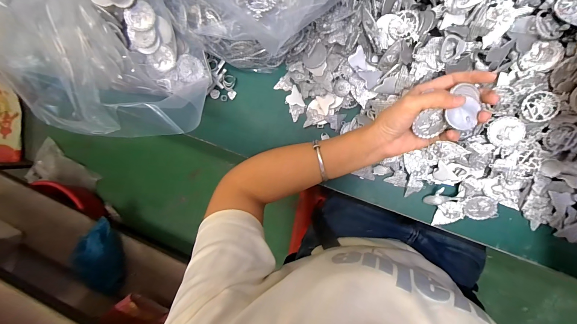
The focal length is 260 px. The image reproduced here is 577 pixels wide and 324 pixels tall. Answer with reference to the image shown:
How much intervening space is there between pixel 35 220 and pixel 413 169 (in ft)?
4.610

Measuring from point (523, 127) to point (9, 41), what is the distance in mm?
761

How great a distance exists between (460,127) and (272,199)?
238 millimetres

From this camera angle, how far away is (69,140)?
3.666 feet

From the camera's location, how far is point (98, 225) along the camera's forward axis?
37.14 inches

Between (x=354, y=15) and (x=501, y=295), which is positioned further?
(x=501, y=295)

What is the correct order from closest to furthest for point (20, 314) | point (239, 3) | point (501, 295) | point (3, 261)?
point (239, 3) → point (20, 314) → point (3, 261) → point (501, 295)

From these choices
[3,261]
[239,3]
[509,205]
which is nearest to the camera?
[239,3]

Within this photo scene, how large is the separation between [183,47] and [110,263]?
973 millimetres

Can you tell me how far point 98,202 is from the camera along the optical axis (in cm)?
116.5

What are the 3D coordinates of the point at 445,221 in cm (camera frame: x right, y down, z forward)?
(21.9, 8.4, 36.4)

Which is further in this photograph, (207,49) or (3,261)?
(3,261)

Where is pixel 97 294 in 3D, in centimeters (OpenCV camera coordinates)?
(-74.2, 51.3, 100.7)

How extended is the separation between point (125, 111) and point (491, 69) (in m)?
0.427

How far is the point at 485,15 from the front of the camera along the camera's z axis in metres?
0.289

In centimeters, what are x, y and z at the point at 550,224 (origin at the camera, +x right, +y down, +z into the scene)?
(34.6, 8.3, 34.3)

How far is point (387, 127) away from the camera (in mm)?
300

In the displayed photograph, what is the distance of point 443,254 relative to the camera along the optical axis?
0.456m

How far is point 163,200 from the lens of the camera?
1296mm

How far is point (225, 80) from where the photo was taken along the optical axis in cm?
41.2

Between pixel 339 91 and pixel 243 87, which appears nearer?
pixel 339 91

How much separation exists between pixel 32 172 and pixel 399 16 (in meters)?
1.688

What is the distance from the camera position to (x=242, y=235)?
0.989ft
